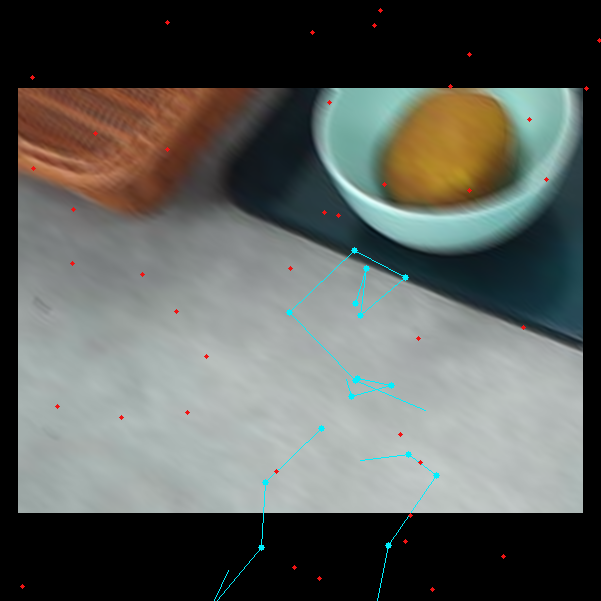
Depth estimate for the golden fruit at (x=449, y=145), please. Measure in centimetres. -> 44.3 centimeters.
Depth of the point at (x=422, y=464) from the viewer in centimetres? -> 40.2 centimeters.
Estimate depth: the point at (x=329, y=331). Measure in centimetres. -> 45.3 centimeters.
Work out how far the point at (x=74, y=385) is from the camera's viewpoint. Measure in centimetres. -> 46.3 centimeters.
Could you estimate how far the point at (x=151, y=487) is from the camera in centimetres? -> 42.2 centimeters.
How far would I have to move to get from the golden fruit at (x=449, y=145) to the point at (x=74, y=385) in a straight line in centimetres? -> 21.4 centimeters.
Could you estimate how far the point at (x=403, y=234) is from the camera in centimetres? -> 43.4 centimeters.
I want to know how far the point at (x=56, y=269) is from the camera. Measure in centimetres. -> 50.9 centimeters.
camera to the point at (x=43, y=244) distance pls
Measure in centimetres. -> 52.1 centimeters.
